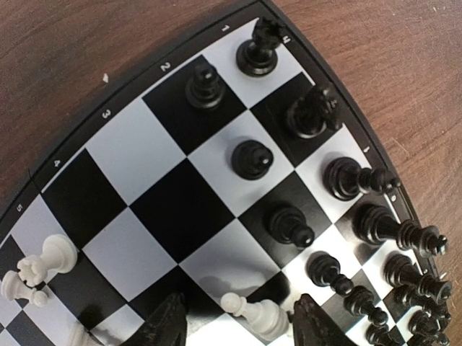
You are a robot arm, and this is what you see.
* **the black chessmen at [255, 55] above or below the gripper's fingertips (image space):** above
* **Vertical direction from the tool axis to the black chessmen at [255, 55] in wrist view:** up
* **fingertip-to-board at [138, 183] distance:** 0.07 m
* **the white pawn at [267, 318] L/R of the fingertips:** right
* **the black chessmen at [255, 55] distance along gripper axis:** 0.03 m
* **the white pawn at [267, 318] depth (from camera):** 0.10 m
